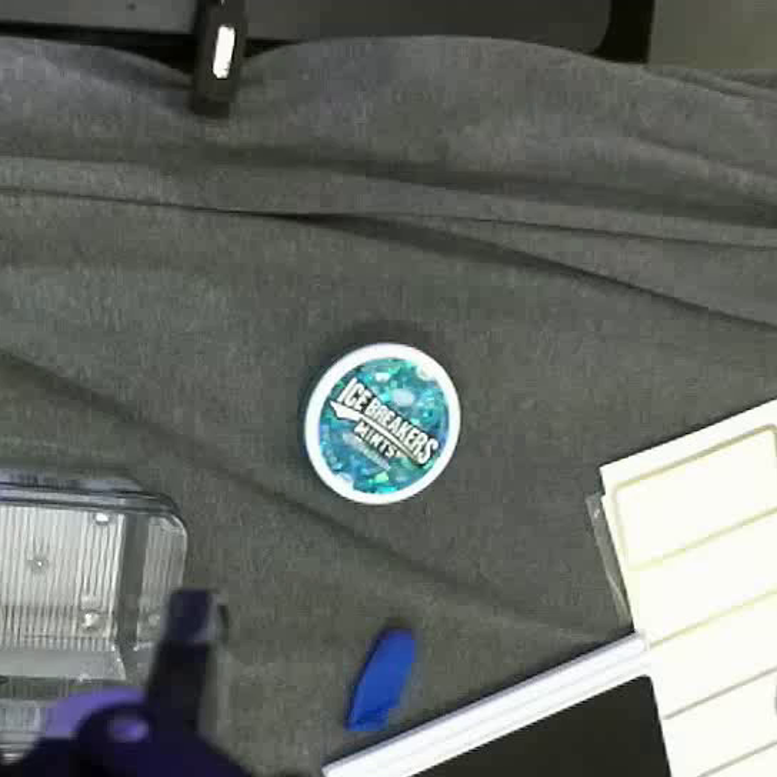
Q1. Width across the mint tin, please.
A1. 7.7 centimeters

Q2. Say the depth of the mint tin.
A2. 49.8 centimeters

